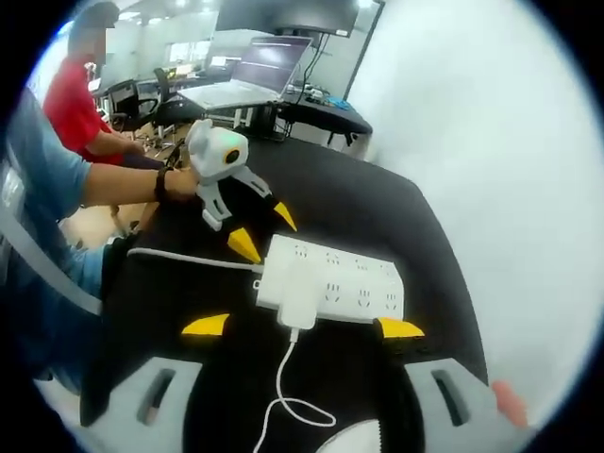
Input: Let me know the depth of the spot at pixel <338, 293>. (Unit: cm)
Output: 23.1 cm.
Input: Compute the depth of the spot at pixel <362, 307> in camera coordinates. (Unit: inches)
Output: 9.0 in.
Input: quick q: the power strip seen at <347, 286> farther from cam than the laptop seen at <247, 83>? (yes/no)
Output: No.
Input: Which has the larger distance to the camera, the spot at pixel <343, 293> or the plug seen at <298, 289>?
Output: The spot at pixel <343, 293>.
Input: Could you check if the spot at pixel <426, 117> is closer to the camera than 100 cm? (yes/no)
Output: Yes.
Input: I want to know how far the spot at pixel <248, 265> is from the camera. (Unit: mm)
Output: 251 mm.
